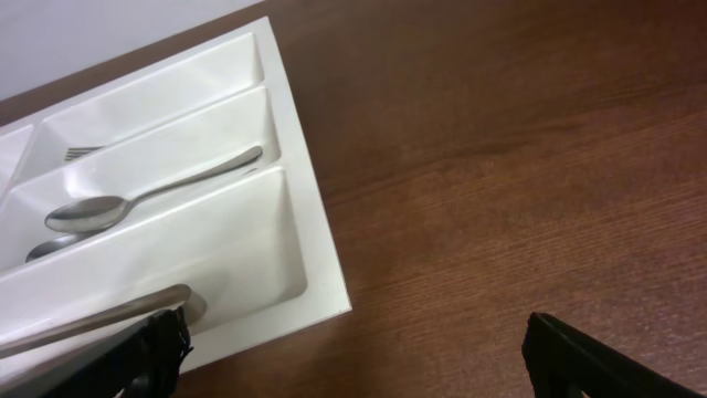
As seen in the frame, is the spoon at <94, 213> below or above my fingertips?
above
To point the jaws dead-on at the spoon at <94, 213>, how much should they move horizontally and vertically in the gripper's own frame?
left by 22.3 cm, down by 7.0 cm
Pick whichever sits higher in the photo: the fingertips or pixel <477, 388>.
the fingertips
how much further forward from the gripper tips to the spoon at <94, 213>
20.1 cm
